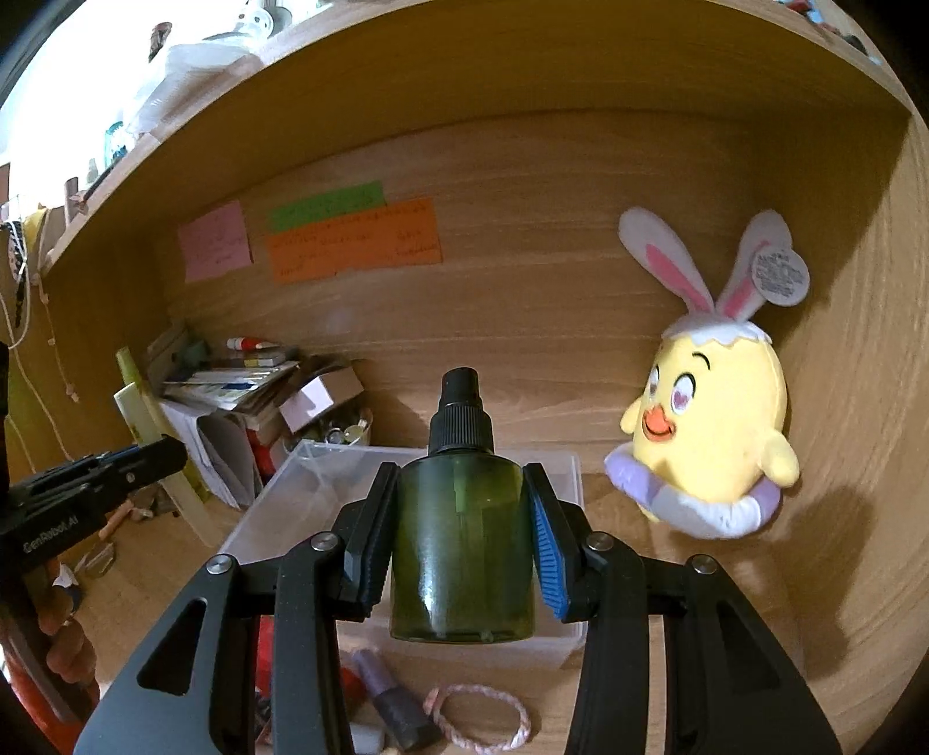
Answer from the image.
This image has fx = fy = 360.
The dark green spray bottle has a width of 37 millimeters.
